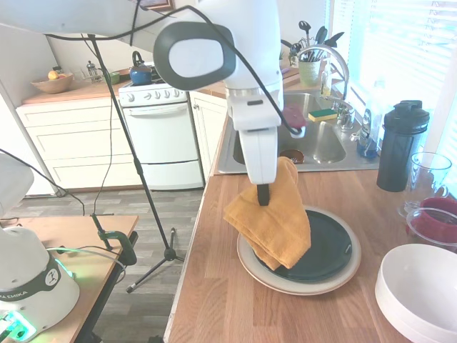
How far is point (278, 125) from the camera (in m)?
0.367
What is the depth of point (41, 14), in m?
0.342
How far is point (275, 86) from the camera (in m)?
0.396
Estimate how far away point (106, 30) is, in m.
0.431
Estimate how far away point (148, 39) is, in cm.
45.3
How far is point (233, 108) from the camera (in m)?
0.397
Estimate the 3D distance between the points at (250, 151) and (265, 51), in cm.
13.3
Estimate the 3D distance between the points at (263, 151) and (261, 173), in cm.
3.3
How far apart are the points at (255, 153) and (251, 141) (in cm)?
1.8
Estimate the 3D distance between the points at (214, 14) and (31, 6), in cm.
21.8
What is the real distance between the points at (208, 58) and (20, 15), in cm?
23.0
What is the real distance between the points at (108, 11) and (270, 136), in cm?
31.1
